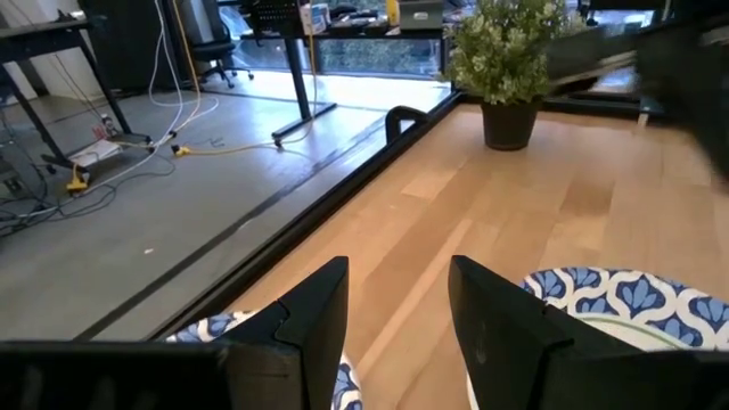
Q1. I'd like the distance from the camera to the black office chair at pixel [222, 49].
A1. Approximately 381.0cm.

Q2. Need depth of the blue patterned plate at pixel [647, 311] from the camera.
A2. I'd estimate 25.9cm.

